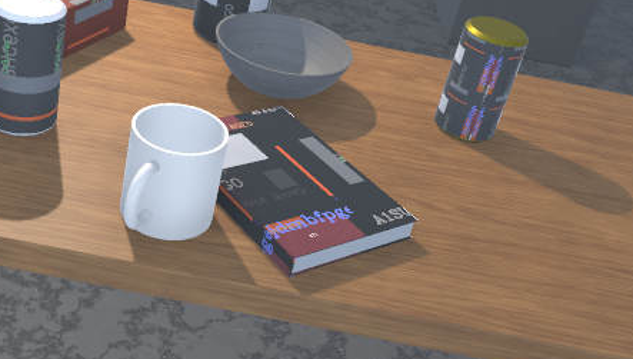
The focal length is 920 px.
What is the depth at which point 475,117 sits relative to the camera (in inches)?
38.70

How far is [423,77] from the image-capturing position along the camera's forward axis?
1.116m

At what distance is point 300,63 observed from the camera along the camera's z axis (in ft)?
3.445

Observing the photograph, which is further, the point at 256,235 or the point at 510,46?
the point at 510,46

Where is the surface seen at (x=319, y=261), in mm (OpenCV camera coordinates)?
(2, 67, 762)

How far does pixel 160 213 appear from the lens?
732 mm

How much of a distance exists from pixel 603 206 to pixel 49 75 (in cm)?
55.8

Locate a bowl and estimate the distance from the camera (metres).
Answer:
(282,53), 1.055 metres

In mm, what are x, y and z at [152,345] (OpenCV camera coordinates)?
(-322, 325, 1799)

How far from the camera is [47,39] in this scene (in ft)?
2.538

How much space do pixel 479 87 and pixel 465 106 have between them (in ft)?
0.086

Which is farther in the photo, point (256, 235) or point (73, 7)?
point (73, 7)

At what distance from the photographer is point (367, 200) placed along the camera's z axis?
2.711ft

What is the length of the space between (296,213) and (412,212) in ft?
0.433

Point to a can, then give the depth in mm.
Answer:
(480, 79), 959 mm

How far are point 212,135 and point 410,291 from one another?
0.207 metres

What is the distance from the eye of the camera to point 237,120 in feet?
2.928

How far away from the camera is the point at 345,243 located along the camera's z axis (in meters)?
0.772

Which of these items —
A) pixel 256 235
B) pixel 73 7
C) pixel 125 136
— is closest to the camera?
pixel 256 235

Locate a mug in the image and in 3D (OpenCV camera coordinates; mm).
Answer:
(173, 175), at (-112, -3, 712)

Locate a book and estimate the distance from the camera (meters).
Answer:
[302, 195], 0.810 meters
